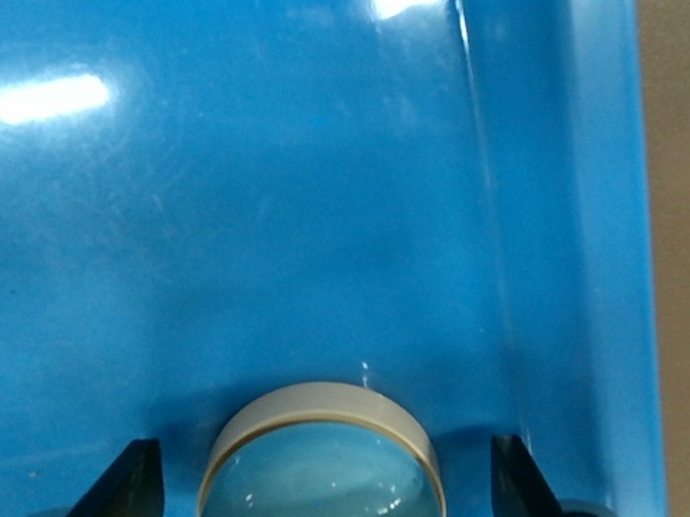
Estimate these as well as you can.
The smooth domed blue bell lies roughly 4 centimeters from the fingertips.
